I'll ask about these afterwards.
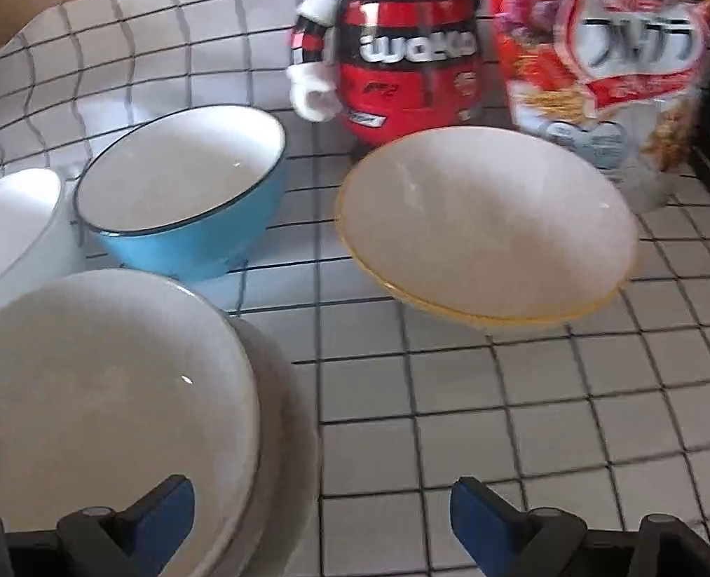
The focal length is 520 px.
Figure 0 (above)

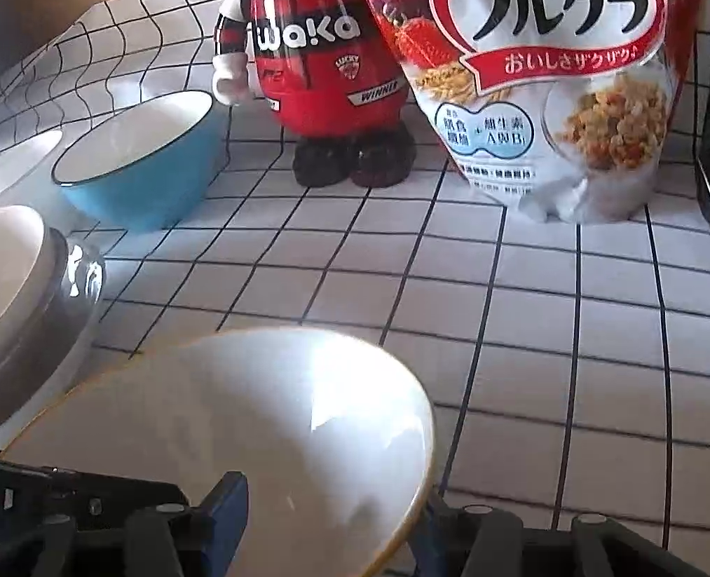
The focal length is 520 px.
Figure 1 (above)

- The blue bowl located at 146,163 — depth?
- 0.320 m
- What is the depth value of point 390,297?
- 0.282 m
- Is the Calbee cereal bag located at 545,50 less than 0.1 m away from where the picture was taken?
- no
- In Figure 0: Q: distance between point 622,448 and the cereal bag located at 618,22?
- 0.252 m
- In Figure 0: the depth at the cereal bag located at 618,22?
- 0.268 m
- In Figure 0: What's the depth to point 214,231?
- 0.275 m
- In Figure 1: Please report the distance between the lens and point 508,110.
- 0.269 m
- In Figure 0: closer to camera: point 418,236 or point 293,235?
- point 418,236
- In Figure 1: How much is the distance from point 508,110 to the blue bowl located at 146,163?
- 0.226 m
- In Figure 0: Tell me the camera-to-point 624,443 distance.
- 0.233 m
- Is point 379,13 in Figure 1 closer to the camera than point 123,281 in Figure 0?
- no
